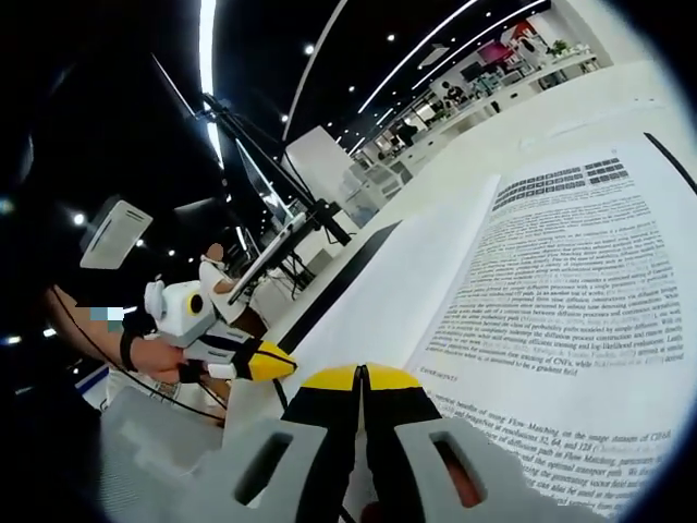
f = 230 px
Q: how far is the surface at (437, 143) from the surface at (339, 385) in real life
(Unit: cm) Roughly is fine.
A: around 265 centimeters
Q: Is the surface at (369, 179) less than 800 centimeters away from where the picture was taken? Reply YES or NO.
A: YES
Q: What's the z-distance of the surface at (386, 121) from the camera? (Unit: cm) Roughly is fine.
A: around 471 centimeters
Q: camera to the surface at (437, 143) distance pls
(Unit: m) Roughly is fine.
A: around 2.16 meters
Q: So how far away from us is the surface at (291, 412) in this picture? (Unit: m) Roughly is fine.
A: around 0.06 meters
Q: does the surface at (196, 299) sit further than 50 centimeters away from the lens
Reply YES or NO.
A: NO
